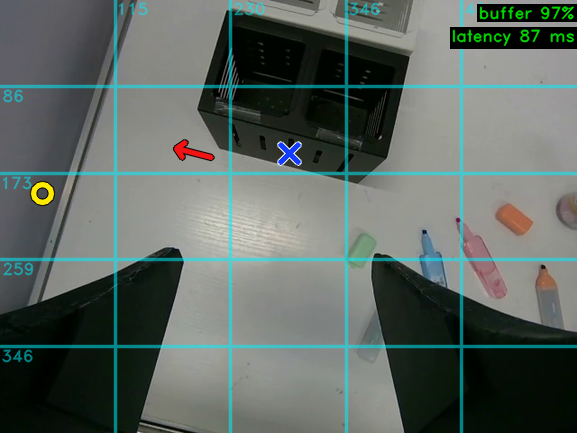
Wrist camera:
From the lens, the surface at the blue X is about 406 mm away.
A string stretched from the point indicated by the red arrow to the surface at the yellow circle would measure 182 mm.
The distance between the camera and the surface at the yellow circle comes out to 453 mm.
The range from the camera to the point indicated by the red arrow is 465 mm.
